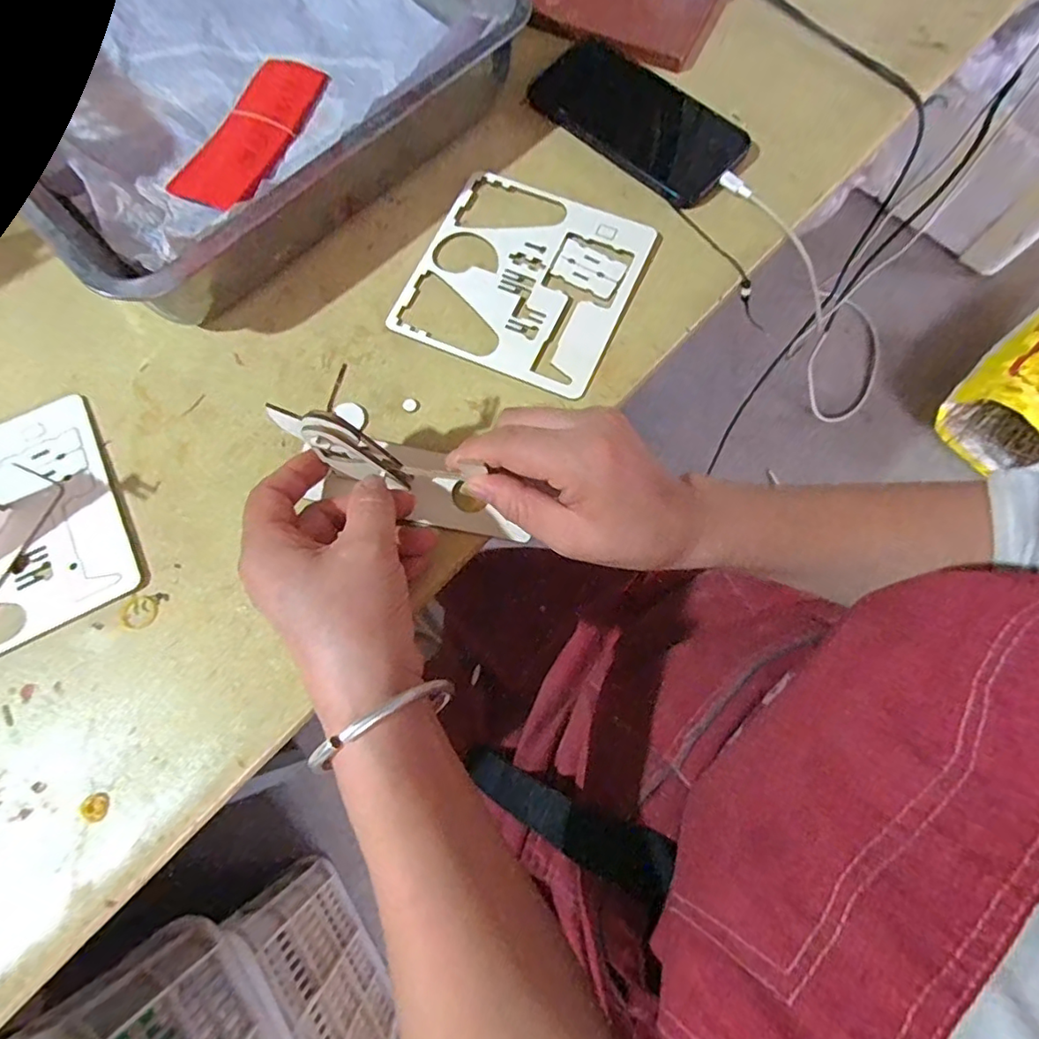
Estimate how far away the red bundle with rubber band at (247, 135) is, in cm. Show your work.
Edges: (311, 66), (199, 205)
Actual size ~ 13.1 cm
Size in pixels = sqrt((311 - 199)**2 + (205 - 66)**2) = 179 px
Focal length ~ 580 px
Distance = focal length * actual size / size in pixels = 580 * 13.1 / 179 = 42.4 cm
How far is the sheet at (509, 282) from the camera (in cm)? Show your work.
Edges: (429, 243), (620, 321)
Actual size ~ 14.1 cm
Size in pixels = sqrt((620 - 429)**2 + (321 - 243)**2) = 206 px
Distance = focal length * actual size / size in pixels = 580 * 14.1 / 206 = 39.7 cm
